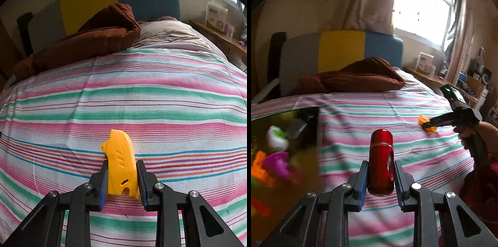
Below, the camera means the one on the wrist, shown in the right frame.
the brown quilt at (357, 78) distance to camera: 46.5 cm
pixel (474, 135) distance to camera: 19.6 cm
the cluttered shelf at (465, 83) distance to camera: 138.9 cm
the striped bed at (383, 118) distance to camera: 35.9 cm
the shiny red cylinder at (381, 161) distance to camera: 10.6 cm
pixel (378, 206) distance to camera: 14.8 cm
